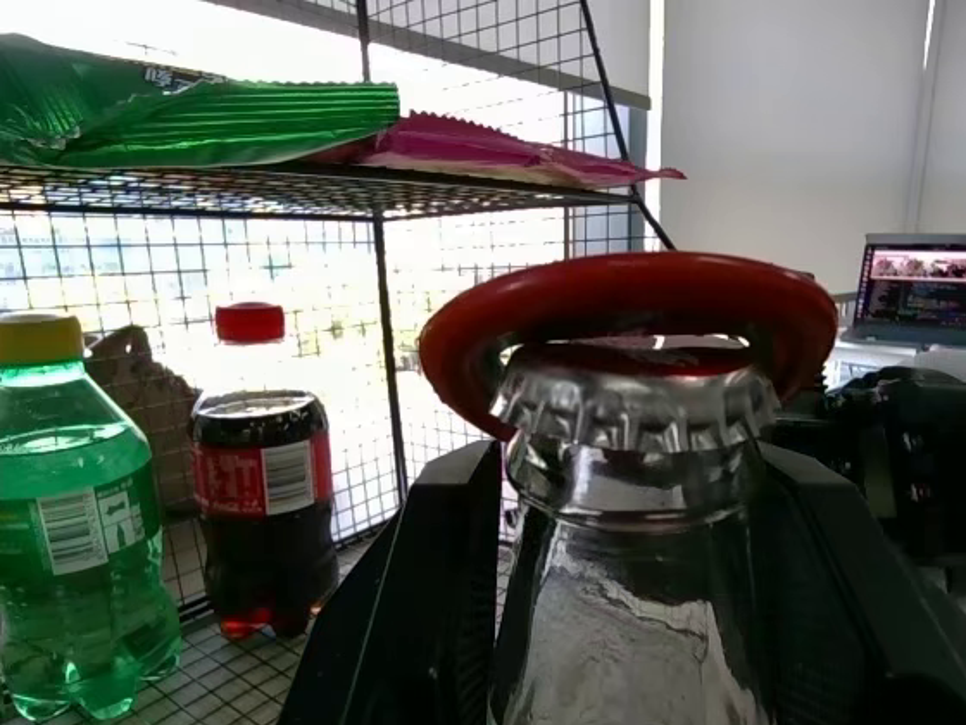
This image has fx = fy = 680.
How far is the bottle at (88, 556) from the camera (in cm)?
27.2
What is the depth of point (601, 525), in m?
0.079
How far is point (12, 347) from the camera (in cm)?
23.9
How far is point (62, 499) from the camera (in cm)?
24.2
